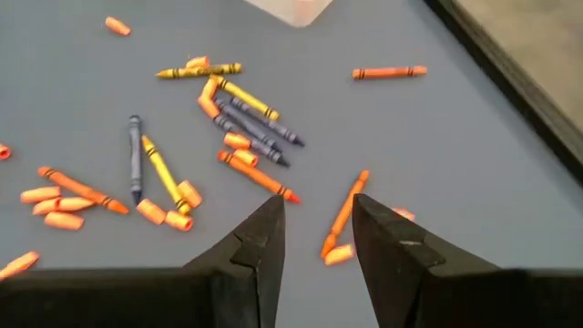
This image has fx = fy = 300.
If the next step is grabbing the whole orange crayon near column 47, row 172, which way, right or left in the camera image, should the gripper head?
Left.
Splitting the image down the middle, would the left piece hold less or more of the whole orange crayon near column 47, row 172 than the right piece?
More.
